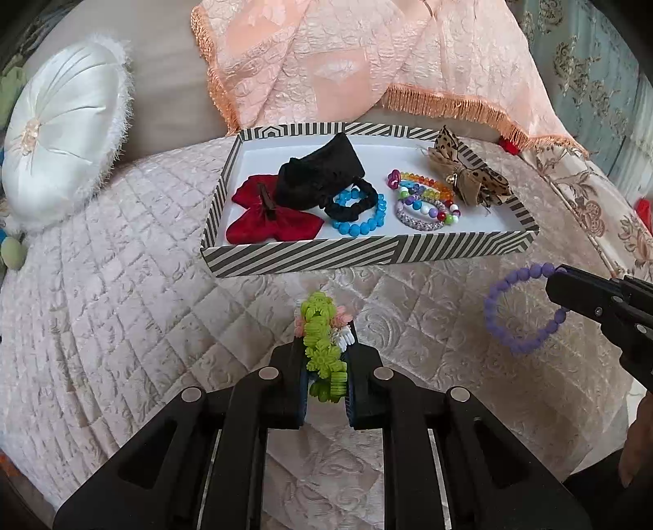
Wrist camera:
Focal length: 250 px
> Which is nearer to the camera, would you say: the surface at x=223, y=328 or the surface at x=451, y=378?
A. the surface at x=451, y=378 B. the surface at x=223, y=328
A
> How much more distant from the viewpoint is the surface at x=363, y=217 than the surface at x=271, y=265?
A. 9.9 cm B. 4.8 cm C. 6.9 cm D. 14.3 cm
B
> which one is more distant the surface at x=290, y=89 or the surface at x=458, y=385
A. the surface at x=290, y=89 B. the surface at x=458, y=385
A
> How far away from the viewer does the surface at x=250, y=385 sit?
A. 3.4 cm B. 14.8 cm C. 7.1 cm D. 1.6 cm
C
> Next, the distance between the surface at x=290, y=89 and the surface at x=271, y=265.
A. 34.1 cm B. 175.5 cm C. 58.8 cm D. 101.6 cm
A
